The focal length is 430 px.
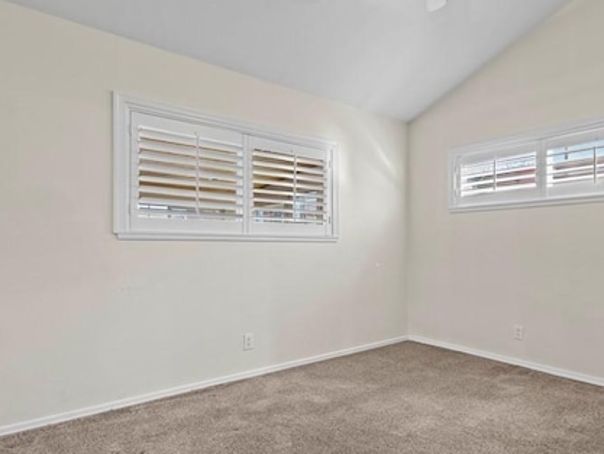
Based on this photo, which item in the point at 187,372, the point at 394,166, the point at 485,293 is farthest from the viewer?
the point at 394,166

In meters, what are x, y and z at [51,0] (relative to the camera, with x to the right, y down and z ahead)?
(-1.37, -1.25, 2.65)

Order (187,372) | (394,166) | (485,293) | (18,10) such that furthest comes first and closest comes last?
1. (394,166)
2. (485,293)
3. (187,372)
4. (18,10)

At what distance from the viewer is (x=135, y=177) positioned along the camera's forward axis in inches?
118

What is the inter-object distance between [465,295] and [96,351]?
301 centimetres

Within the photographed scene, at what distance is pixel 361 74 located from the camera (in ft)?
12.0

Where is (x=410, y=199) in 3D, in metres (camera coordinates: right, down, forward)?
(1.17, -0.29, 4.51)

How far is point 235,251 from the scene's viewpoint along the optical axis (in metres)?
3.39

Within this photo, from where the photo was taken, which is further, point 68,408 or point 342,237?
point 342,237

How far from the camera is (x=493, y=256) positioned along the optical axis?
12.1ft

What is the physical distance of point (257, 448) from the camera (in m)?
2.20

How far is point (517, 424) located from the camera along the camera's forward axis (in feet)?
7.60

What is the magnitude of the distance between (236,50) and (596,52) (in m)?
2.66

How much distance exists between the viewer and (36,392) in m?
2.64

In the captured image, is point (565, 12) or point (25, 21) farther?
point (565, 12)

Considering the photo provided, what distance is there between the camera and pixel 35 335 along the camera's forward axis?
266 cm

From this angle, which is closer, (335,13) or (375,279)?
(335,13)

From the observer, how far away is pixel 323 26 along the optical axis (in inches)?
122

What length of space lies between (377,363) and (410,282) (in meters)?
1.13

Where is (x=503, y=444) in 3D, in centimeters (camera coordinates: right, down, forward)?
(105, 113, 209)

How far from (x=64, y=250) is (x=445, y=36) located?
3079 mm

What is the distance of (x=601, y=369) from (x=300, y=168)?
283 cm

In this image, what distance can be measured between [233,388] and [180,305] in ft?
2.32
